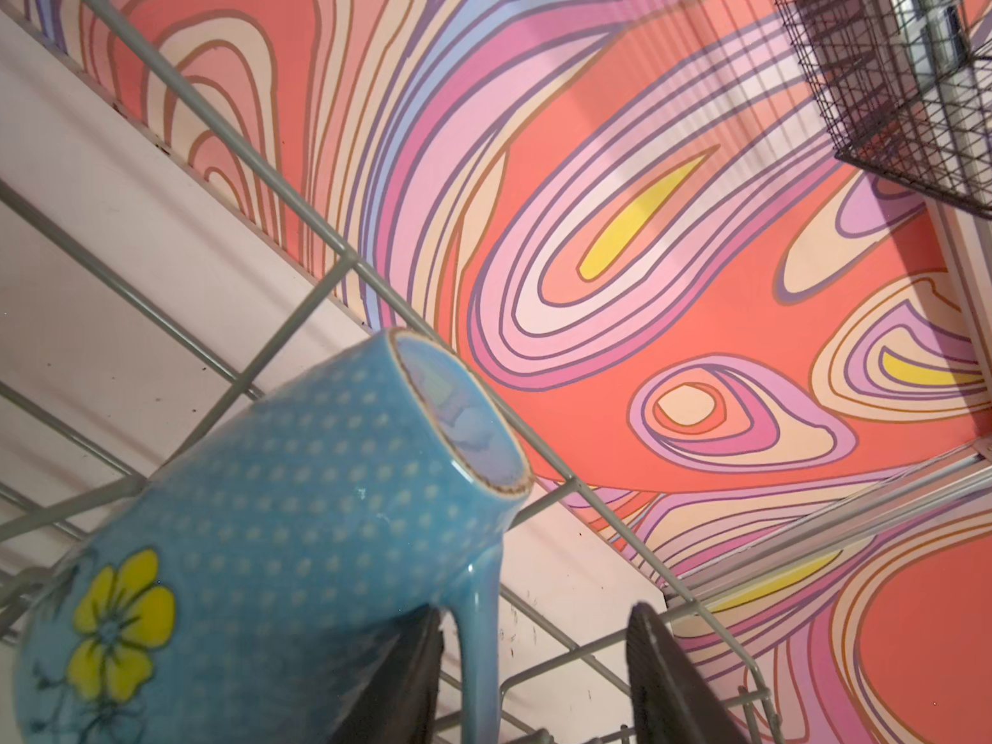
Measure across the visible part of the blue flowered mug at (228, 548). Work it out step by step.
Physical span ~ 9.1 cm
Edge pixels: (80, 548), (502, 548)
Apparent span = 502 - 80 = 422 px
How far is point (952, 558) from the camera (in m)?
0.468
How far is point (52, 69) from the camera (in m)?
0.284
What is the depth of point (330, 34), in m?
0.319
